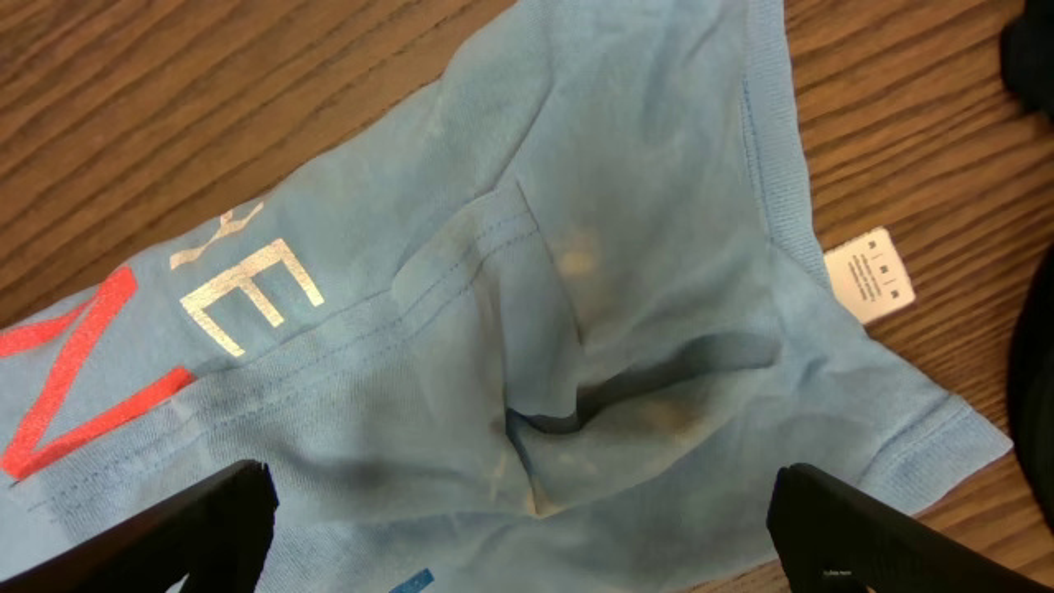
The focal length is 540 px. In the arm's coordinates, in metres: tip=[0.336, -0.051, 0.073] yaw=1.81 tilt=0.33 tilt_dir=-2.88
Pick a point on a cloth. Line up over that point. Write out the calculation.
Cloth: at (521, 343)
Where the gripper would land: (524, 389)
Error right in the image ≈ -0.001 m
Error up in the image ≈ 0.015 m
Image right, in the arm's axes = (cos(yaw), sin(yaw)) = (cos(1.81), sin(1.81)) = (-0.237, 0.972)
Image up, in the arm's axes = (-sin(yaw), cos(yaw)) = (-0.972, -0.237)
Move = error right × image right + error up × image up = -0.001 × (-0.237, 0.972) + 0.015 × (-0.972, -0.237) = (-0.014, -0.005) m
New position = tip + move = (0.336, -0.051) + (-0.014, -0.005) = (0.322, -0.056) m
Distance to move = √((-0.014)² + (-0.005)²) = 0.015 m
Lined up to begin with (within 0.02 m)? 0.015 < 0.02, so yes
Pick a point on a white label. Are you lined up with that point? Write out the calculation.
White label: at (865, 266)
Where the gripper would land: (524, 389)
Error right in the image ≈ 0.109 m
Error up in the image ≈ 0.037 m
Image right, in the arm's axes = (cos(yaw), sin(yaw)) = (cos(1.81), sin(1.81)) = (-0.237, 0.972)
Image up, in the arm's axes = (-sin(yaw), cos(yaw)) = (-0.972, -0.237)
Move = error right × image right + error up × image up = 0.109 × (-0.237, 0.972) + 0.037 × (-0.972, -0.237) = (-0.062, 0.097) m
New position = tip + move = (0.336, -0.051) + (-0.062, 0.097) = (0.274, 0.046) m
Distance to move = √((-0.062)² + 0.097²) = 0.115 m
Lined up (within 0.02 m)? 0.115 ≥ 0.02, so no
